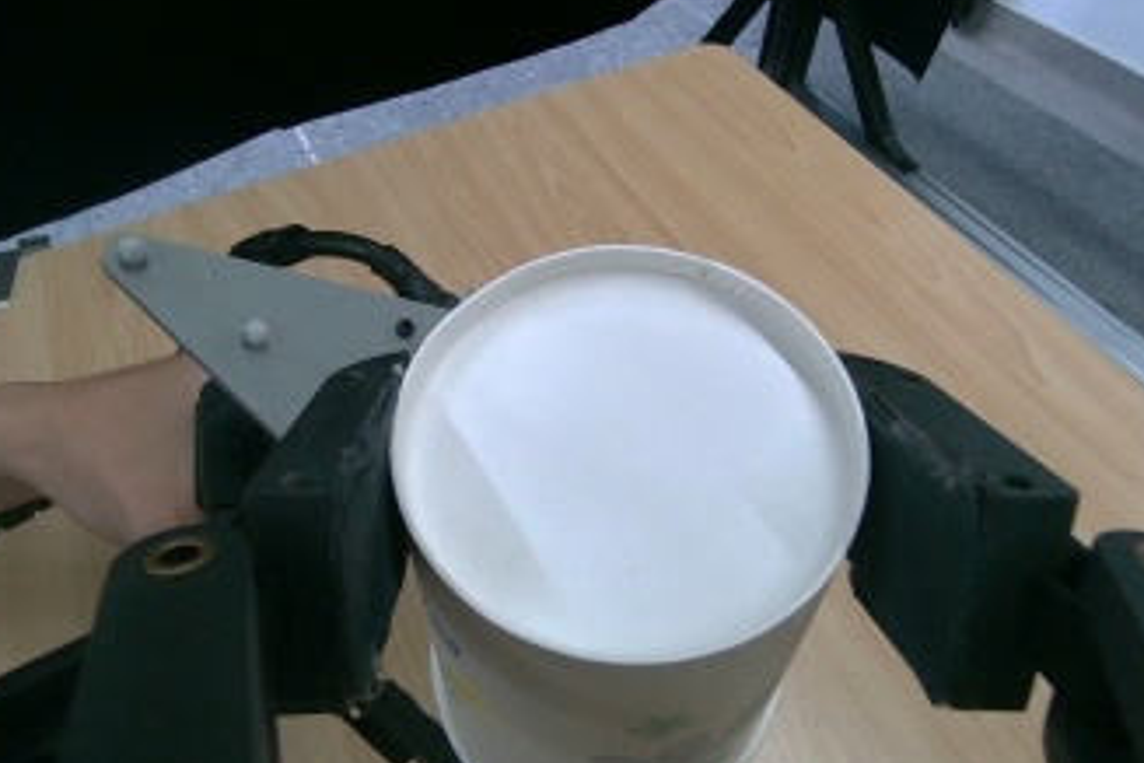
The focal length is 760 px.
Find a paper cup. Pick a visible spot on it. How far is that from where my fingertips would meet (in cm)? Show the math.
Where the fingertips would meet: at (611, 407), depth ≈ 11.2 cm
Paper cup: at (631, 435), depth ≈ 8.1 cm
Forward = object depth - fingertip depth = 8.1 - 11.2 = -3.1 cm
Right of the fingertips ≈ 0.0 cm
Down from the fingertips ≈ 0.1 cm
Distance = √(forward² + right² + down²) = √((-3.1)² + 0.0² + 0.1²) = 3.1 cm
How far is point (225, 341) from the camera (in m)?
0.154
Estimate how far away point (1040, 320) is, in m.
0.443
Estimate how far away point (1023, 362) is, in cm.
42.4
